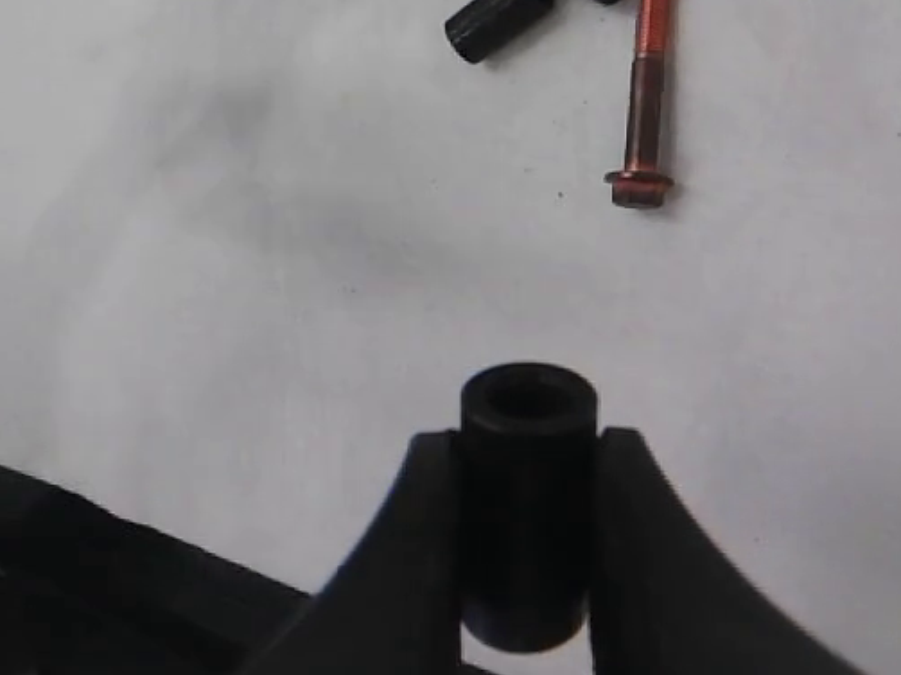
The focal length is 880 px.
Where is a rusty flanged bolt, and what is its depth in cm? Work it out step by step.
Position in the image: (639, 184)
Edge pixels: (638, 9), (638, 207)
Size in pixels = 207 - 9 = 198 px
Physical size ≈ 6.1 cm
Depth = focal length * physical size / size in pixels = 880 * 6.1 / 198 = 27.1 cm
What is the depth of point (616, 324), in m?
0.277
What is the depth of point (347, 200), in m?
0.333
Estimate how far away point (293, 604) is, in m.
0.337
